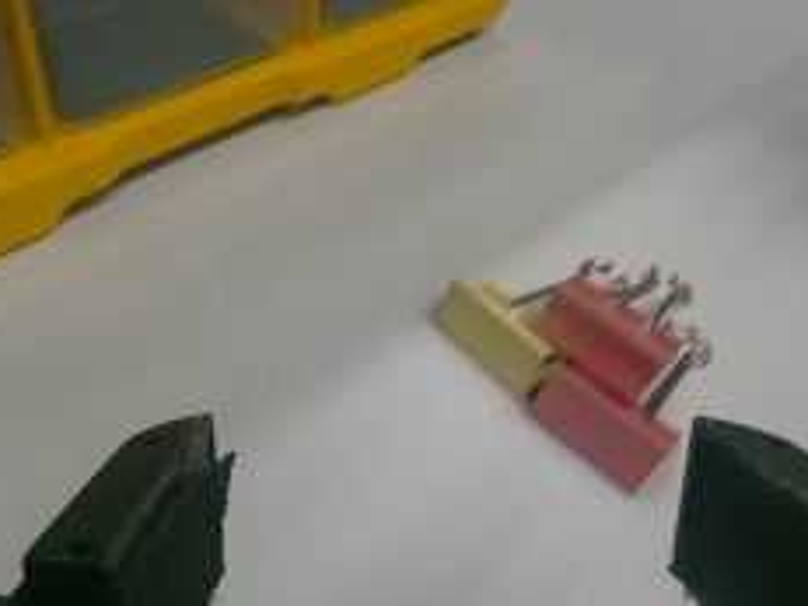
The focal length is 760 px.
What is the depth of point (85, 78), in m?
0.25
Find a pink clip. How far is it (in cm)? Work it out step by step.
Location: (624, 439)
Edge pixels: (551, 380), (655, 463)
Span in pixels = √((655 - 551)² + (463 - 380)²) = 133 px
Real span ≈ 4.0 cm
Depth = focal length × real span / span in pixels = 760 × 4.0 / 133 = 22.9 cm
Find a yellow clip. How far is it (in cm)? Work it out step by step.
Location: (480, 317)
Edge pixels: (452, 287), (541, 376)
Span in pixels = √((541 - 452)² + (376 - 287)²) = 126 px
Real span ≈ 4.3 cm
Depth = focal length × real span / span in pixels = 760 × 4.3 / 126 = 25.9 cm
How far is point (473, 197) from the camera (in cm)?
31.3
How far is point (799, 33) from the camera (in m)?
0.46
